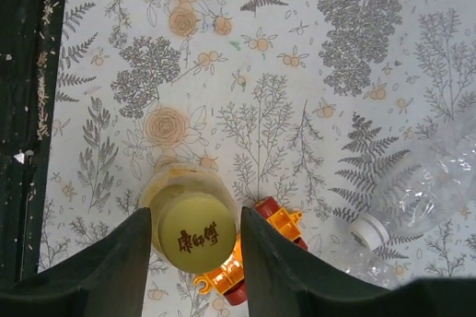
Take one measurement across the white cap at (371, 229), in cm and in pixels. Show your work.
Physical size ≈ 2.6 cm
Edge pixels: (359, 242), (379, 221)
Size in the image = √((379 − 359)² + (242 − 221)²) = 29 px
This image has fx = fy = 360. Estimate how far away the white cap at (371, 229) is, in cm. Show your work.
Depth = focal length × physical size ÷ size in the image = 360 × 2.6 ÷ 29 = 32.3 cm
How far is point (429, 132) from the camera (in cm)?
37.4
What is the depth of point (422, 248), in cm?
37.1
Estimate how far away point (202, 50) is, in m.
0.357
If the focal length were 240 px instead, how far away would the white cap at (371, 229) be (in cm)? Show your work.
Depth = focal length × physical size ÷ size in the image = 240 × 2.6 ÷ 29 = 21.5 cm
